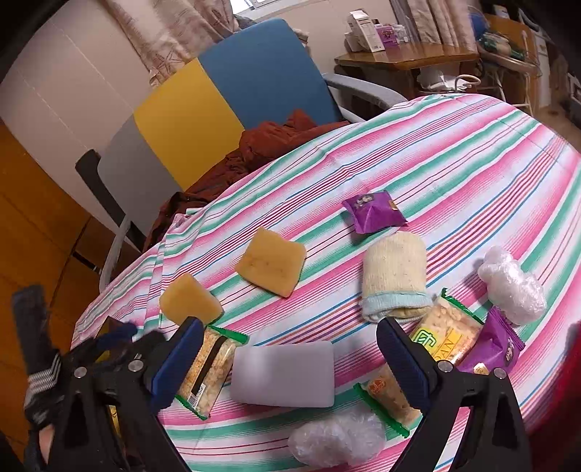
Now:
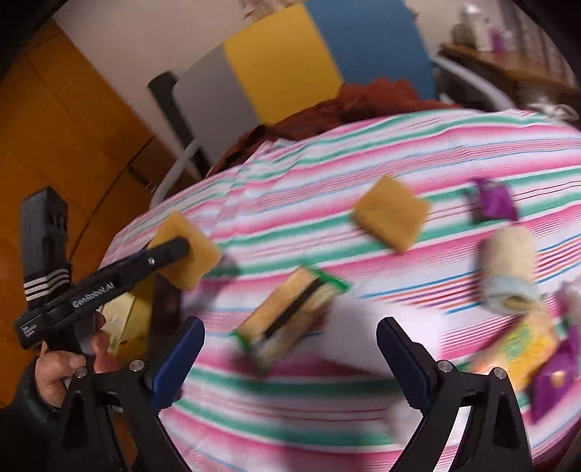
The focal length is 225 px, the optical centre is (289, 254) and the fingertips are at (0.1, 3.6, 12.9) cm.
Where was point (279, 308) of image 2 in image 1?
[197, 368]
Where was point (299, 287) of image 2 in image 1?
[208, 347]
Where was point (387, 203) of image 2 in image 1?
[262, 257]
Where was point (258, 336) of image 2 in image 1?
[189, 394]
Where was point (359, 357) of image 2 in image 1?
[265, 395]
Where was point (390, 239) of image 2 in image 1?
[273, 287]
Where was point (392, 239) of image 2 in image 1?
[274, 288]
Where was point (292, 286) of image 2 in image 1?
[203, 348]
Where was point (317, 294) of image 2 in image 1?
[222, 350]
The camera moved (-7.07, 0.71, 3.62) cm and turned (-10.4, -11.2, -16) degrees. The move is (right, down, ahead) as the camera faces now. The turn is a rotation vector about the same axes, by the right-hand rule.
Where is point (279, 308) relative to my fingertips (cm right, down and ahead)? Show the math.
In image 1: (197, 368)
Lens distortion: too large to triangulate
Depth ~ 20.3 cm
Right of the camera = (x - centre x) * depth / focal length = (279 - 289) * 20.3 / 225 = -0.9 cm
Down from the camera = (y - centre y) * depth / focal length = (308 - 254) * 20.3 / 225 = 4.9 cm
Offset = (right, down, depth) - fingertips = (-0.9, 4.9, 20.3) - (0.1, 3.6, 12.9) = (-1.0, 1.3, 7.4) cm
Would the fingertips close on that exact spot? no
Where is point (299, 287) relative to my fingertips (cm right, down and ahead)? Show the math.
In image 1: (208, 347)
Lens distortion: too large to triangulate
Depth ~ 20.7 cm
Right of the camera = (x - centre x) * depth / focal length = (299 - 289) * 20.7 / 225 = 0.9 cm
Down from the camera = (y - centre y) * depth / focal length = (287 - 254) * 20.7 / 225 = 3.0 cm
Offset = (right, down, depth) - fingertips = (0.9, 3.0, 20.7) - (0.1, 3.6, 12.9) = (0.8, -0.6, 7.8) cm
Would the fingertips close on that exact spot? no
